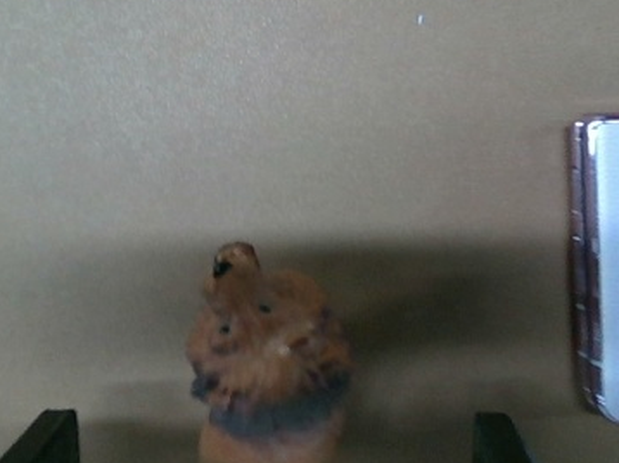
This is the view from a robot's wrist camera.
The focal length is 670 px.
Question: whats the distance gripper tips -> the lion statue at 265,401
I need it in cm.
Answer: 3.9 centimetres.

